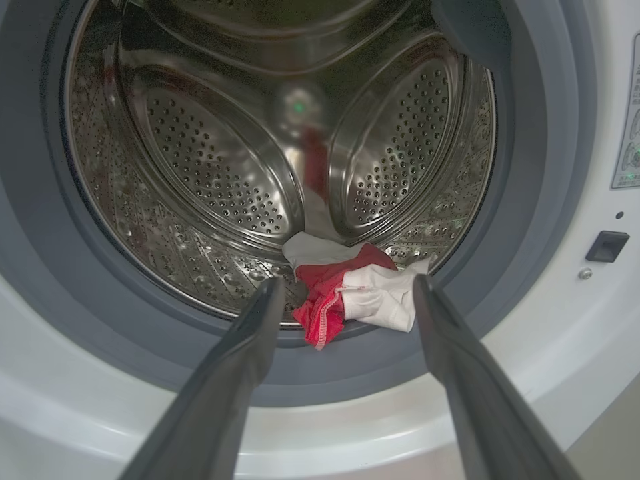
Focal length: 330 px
<question>Which one is more in the foreground, the point at x=33, y=115 or the point at x=304, y=362? Tell me briefly.</question>
<answer>Going with the point at x=33, y=115.</answer>
<question>Estimate the distance that separates the point at x=489, y=371 and the point at x=304, y=362. Answer in inches. Tell me briefly.</question>
<answer>9.0 inches or so.</answer>
<question>Which is nearer in depth, the point at x=245, y=45 or the point at x=39, y=367? Tell me briefly.</question>
<answer>Should be the point at x=39, y=367.</answer>
